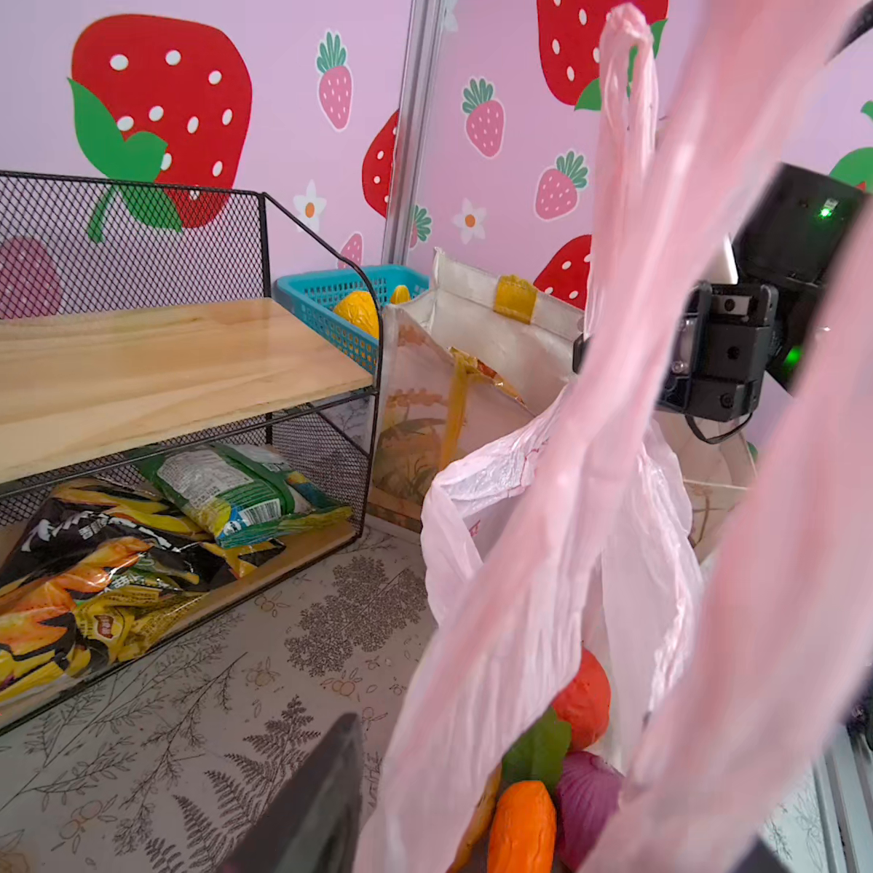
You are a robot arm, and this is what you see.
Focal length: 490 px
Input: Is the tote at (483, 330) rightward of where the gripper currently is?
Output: No
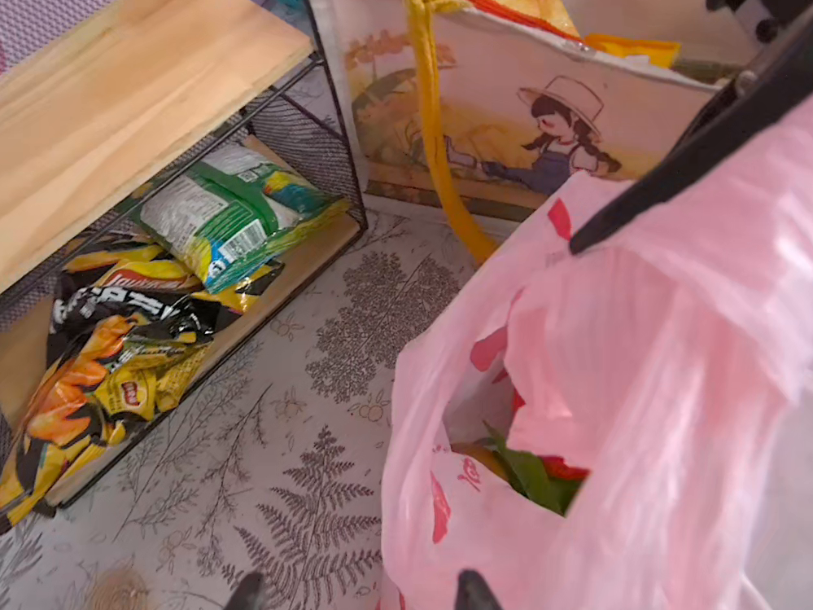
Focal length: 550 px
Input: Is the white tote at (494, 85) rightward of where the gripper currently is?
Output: Yes
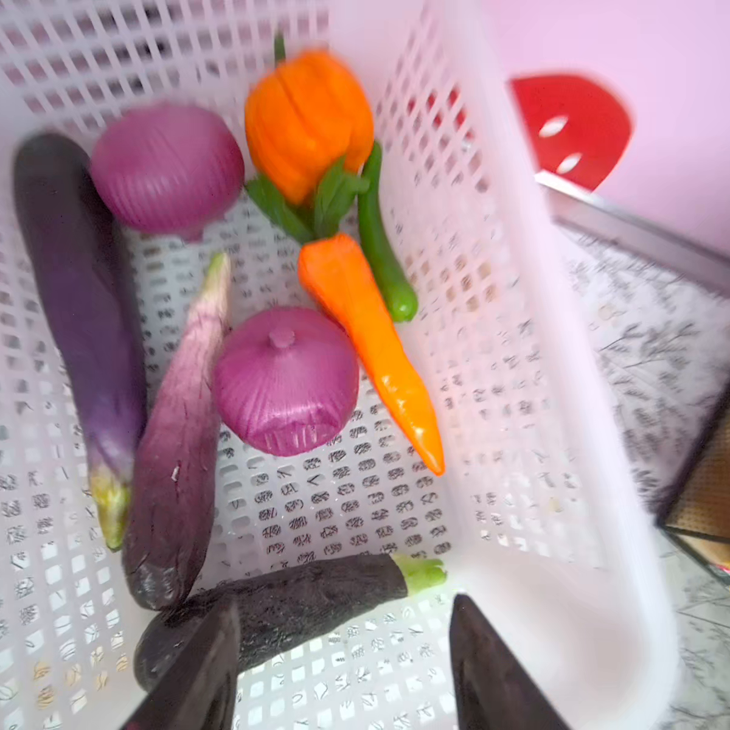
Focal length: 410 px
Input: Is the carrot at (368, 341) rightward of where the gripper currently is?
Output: Yes
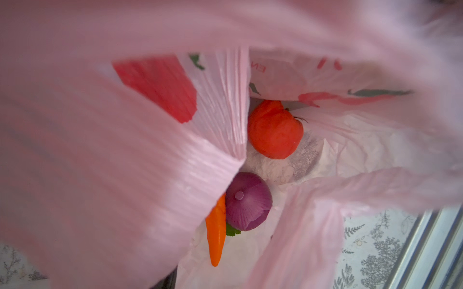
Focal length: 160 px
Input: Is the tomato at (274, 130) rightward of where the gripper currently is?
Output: Yes
